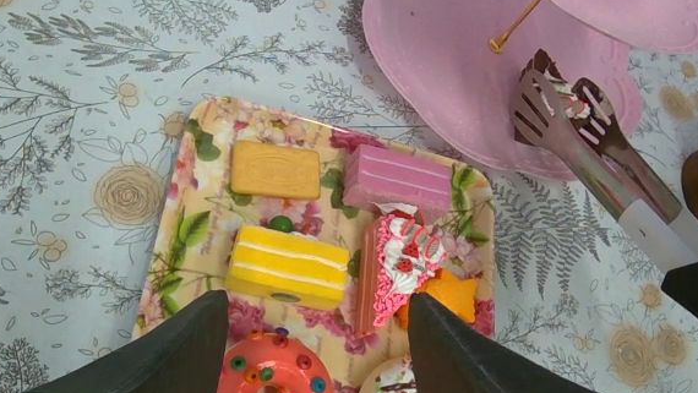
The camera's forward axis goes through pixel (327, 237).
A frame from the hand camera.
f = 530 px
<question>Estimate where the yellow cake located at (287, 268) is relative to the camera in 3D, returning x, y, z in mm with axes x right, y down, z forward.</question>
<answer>(-22, 17, 289)</answer>
